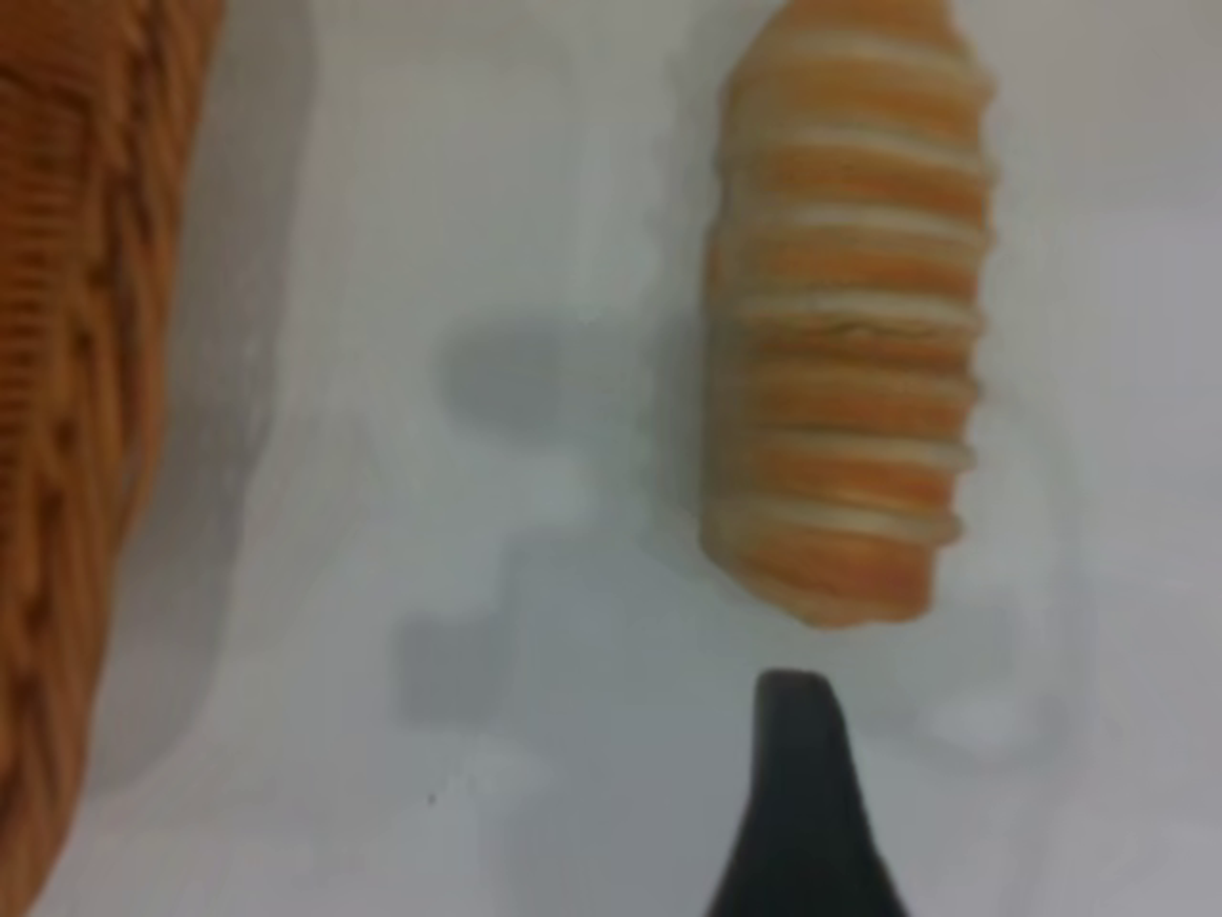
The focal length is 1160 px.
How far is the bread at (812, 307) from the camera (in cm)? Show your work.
True span ≈ 6.3 cm
Edge pixels: (703, 298), (982, 322)
Span in the image = √((982 − 703)² + (322 − 298)²) = 280 px
Distance = focal length × true span ÷ span in the image = 1160 × 6.3 ÷ 280 = 26.1 cm
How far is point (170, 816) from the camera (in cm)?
26.5
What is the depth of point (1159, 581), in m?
0.305
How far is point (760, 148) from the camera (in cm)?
25.7
